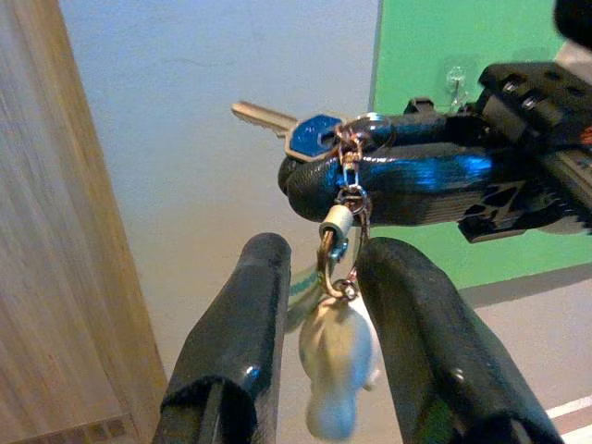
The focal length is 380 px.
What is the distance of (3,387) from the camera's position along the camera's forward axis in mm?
665

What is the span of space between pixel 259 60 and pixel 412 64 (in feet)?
0.53

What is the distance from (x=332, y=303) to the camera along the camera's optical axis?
4.23 inches

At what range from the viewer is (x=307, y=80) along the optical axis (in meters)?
0.38

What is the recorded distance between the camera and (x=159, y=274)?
452mm

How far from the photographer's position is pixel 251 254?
0.09 m

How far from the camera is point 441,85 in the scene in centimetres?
41.3

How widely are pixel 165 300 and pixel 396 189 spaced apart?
1.389 feet

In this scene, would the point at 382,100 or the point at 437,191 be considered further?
the point at 382,100

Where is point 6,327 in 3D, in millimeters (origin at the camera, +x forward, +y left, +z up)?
(613, 480, -173)

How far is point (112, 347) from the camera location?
686 mm

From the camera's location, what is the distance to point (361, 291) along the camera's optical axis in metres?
0.10

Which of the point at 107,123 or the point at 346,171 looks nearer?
the point at 346,171

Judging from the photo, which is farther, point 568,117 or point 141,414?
point 141,414

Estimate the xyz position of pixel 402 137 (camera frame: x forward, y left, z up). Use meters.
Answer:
(0.122, -0.033, 0.027)

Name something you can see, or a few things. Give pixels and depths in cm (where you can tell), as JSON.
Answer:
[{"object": "blue-headed key", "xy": [314, 137], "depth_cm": 11.5}, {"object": "key ring", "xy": [357, 129]}, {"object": "white figurine charm", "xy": [338, 364], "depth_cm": 10.4}]

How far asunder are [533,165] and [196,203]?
357 millimetres

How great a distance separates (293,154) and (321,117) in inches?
0.58
